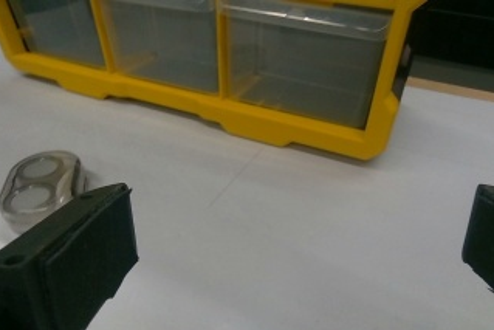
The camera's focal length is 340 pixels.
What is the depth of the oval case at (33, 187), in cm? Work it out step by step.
Physical size ≈ 5.1 cm
Edge pixels: (1, 210), (78, 158)
Apparent size = √((78 − 1)² + (210 − 158)²) = 93 px
Distance from the camera = focal length × physical size / apparent size = 340 × 5.1 / 93 = 18.6 cm
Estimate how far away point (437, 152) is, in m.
0.279
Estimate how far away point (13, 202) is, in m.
0.185
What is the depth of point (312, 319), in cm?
15.6
